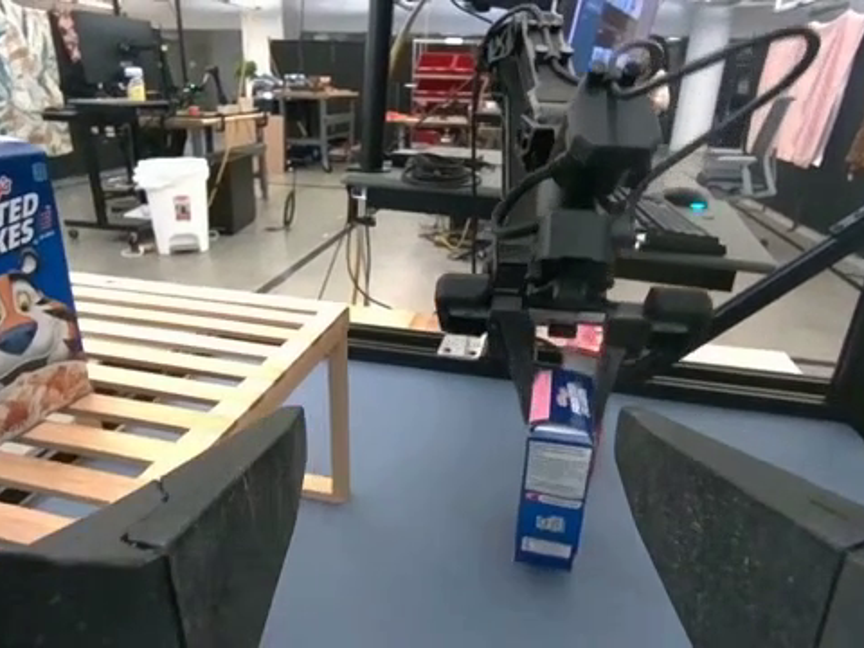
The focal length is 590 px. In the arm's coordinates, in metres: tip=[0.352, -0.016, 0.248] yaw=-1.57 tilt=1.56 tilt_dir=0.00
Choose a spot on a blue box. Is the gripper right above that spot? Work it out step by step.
Blue box: pixel (562, 425)
Spot straight below the gripper: below the image
Error right in the image: about 0.088 m
Error up in the image: about 0.219 m
Image right, in the arm's axes = (cos(yaw), sin(yaw)) = (cos(-1.57), sin(-1.57)) = (0.001, -1.000)
Image up, in the arm's axes = (-sin(yaw), cos(yaw)) = (1.000, 0.001)
Move = error right * image right + error up * image up = 0.088 * (0.001, -1.000) + 0.219 * (1.000, 0.001) = (0.219, -0.088) m
Goal = tip + move = (0.352, -0.016) + (0.219, -0.088) = (0.571, -0.104) m
Distance to move = sqrt(0.219^2 + (-0.088)^2) = 0.236 m
Lined up (within 0.02 m)? 0.236 >= 0.02, so no
